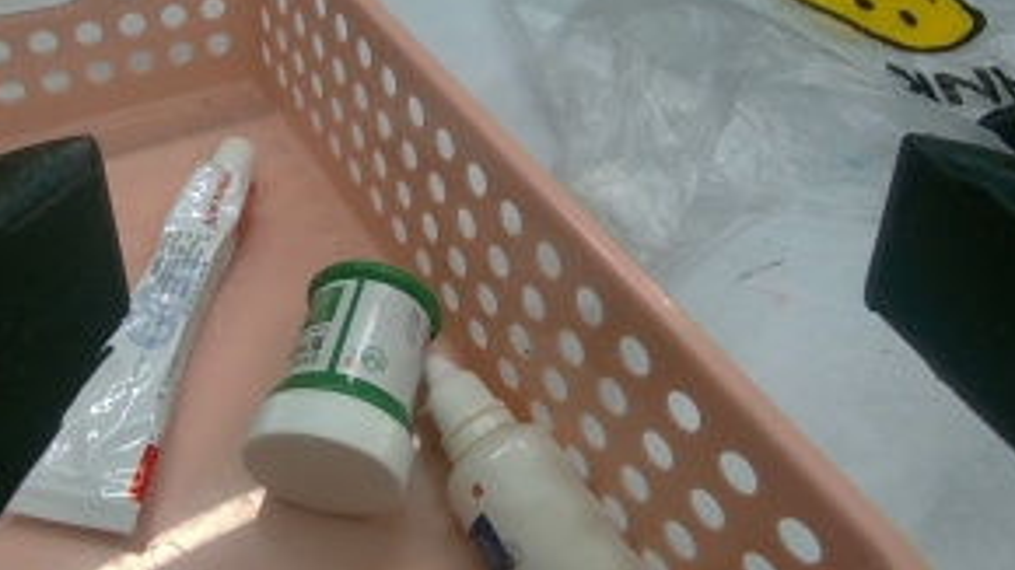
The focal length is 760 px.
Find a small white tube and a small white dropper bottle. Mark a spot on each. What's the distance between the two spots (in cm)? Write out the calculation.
Small white tube: at (85, 487), depth ≈ 18.5 cm
Small white dropper bottle: at (565, 564), depth ≈ 16.5 cm
Difference in the image plane ≈ 11.5 cm
Depth difference = 18.5 - 16.5 = 2.0 cm
Straight-line distance = sqrt(difference in the image plane^2 + depth difference^2) = sqrt(11.5^2 + 2.0^2) = 11.7 cm
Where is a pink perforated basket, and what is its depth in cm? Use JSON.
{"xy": [218, 36], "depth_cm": 29.4}
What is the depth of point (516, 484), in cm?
17.7
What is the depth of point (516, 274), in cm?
18.9
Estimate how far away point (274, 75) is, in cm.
29.3
